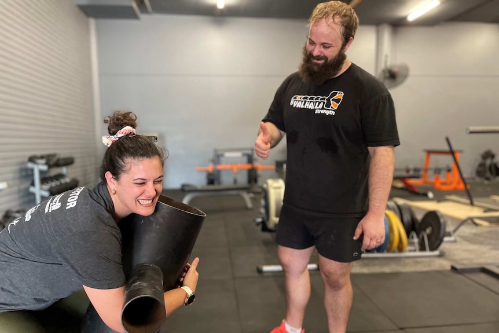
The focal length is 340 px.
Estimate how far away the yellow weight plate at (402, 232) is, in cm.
279.5
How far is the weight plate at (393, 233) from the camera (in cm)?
280.5
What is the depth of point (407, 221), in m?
3.074
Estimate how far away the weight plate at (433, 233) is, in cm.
287.5
